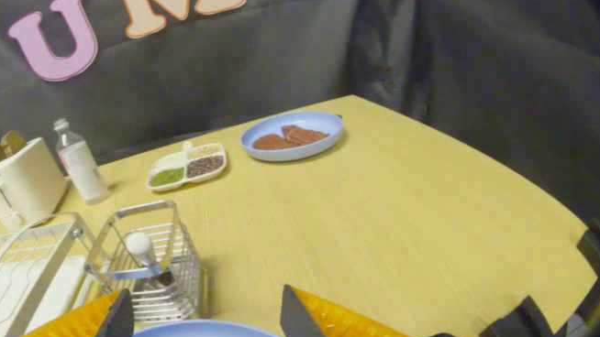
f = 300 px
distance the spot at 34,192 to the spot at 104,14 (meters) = 0.63
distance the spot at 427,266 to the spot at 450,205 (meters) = 0.13
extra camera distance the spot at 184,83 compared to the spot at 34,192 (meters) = 0.36
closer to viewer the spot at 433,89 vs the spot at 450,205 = spot at 450,205
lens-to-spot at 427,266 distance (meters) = 0.30
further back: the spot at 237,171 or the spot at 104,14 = spot at 104,14
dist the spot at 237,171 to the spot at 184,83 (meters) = 0.44
